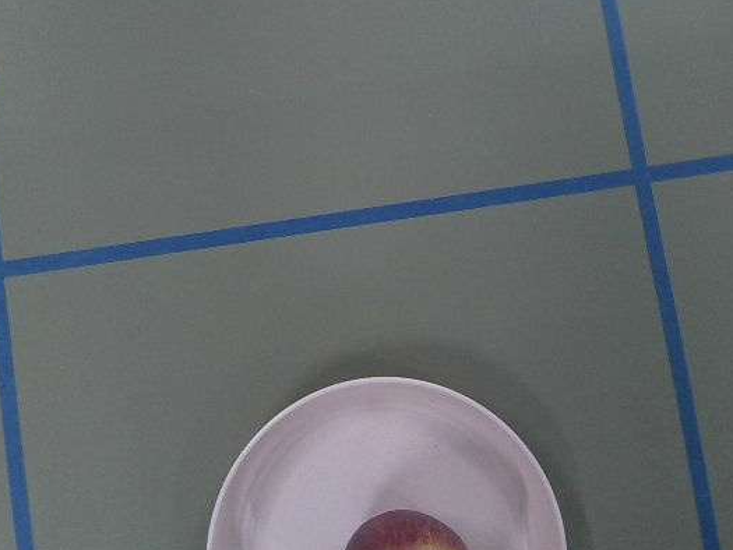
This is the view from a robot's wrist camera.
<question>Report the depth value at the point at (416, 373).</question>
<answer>About 40.0cm</answer>
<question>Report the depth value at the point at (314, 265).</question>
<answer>About 40.1cm</answer>
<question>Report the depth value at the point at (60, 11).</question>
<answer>About 40.2cm</answer>
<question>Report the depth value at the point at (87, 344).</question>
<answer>About 39.3cm</answer>
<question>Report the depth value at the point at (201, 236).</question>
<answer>About 39.9cm</answer>
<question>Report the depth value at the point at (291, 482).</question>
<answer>About 38.7cm</answer>
